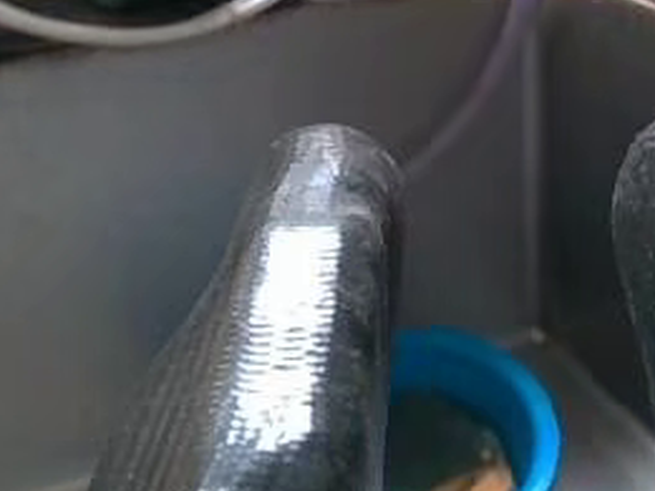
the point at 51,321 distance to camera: 48 centimetres.
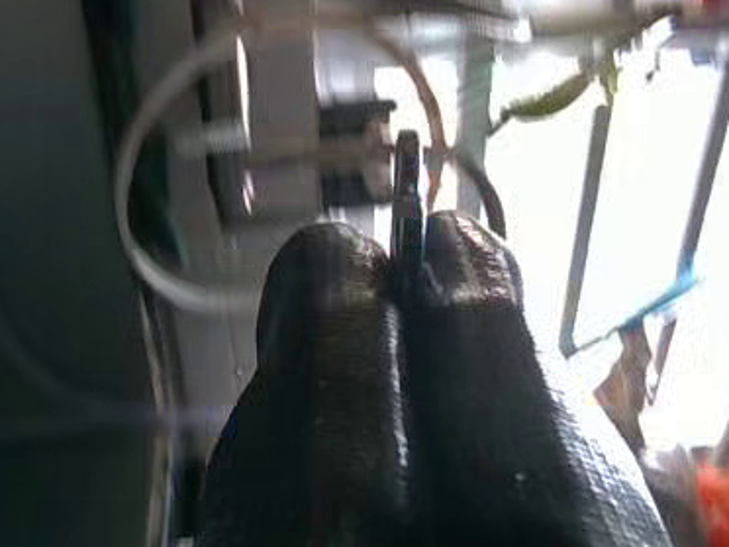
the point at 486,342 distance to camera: 7 centimetres.
